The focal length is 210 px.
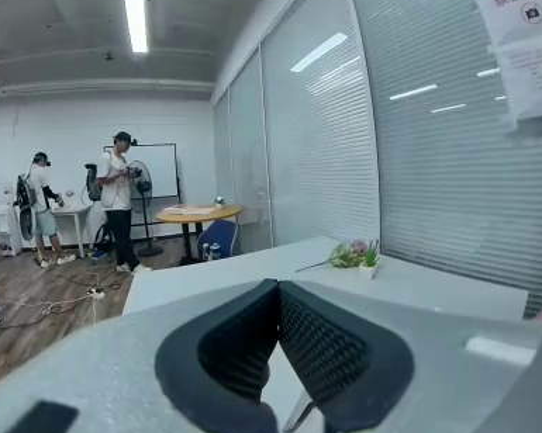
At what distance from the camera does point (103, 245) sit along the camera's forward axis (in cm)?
313.1

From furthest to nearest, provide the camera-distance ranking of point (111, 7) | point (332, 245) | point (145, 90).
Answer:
1. point (145, 90)
2. point (111, 7)
3. point (332, 245)

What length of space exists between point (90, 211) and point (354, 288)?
13.835ft

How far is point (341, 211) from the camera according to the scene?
1118 millimetres

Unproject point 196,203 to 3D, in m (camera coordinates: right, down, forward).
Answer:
(-1.359, -0.221, 3.781)

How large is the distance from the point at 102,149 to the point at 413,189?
4.263 meters

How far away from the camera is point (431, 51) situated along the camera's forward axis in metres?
0.509

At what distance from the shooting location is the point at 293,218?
1.579 metres

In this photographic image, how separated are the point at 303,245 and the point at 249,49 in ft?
6.690

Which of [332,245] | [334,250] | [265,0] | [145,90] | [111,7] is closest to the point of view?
[334,250]

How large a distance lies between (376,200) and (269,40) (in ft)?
5.479

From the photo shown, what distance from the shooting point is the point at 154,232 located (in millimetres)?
3647

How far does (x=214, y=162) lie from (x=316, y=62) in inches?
120.43

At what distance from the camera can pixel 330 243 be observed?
1.114m

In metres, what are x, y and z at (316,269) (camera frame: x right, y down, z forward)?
(0.175, 0.211, 0.834)

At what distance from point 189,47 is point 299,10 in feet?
10.087

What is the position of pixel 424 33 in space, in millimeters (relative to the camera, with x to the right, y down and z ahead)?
(580, -662, 499)

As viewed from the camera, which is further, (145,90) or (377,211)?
(145,90)

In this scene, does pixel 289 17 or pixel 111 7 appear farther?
pixel 111 7

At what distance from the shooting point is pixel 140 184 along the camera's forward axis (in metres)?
2.892

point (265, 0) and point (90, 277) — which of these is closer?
point (265, 0)

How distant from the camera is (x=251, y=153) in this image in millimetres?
2131

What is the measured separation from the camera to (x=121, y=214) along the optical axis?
2.301 m
